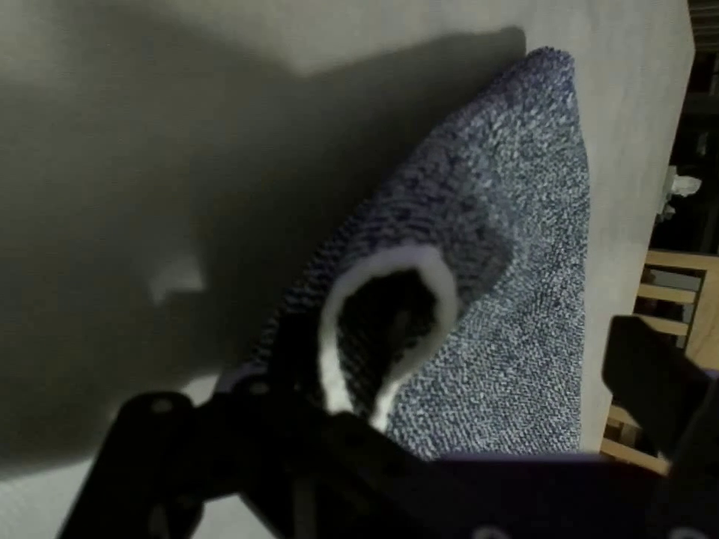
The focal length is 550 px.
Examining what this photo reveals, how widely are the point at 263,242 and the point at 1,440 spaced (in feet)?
0.248

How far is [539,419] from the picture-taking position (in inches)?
11.19

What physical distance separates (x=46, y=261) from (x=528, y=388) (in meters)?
0.226

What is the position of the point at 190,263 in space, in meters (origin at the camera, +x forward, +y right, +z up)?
(0.136, -0.042, 0.002)

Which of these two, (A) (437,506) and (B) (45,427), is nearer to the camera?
(A) (437,506)

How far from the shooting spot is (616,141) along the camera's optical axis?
0.468 meters

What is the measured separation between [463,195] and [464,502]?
101mm

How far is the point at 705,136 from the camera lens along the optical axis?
3.605 metres

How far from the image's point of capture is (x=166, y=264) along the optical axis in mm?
130

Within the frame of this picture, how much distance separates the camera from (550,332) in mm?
274

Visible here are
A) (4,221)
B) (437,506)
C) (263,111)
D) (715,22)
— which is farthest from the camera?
(715,22)

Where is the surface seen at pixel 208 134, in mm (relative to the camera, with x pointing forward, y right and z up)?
(133, -36, 33)

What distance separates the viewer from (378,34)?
0.176 metres

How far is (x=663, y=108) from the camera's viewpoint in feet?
2.012

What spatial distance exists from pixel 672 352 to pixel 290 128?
0.373 feet

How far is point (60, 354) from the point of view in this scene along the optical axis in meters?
0.114

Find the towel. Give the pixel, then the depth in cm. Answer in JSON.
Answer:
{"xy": [514, 375], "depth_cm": 25.8}

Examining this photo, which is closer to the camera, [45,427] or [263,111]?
[45,427]
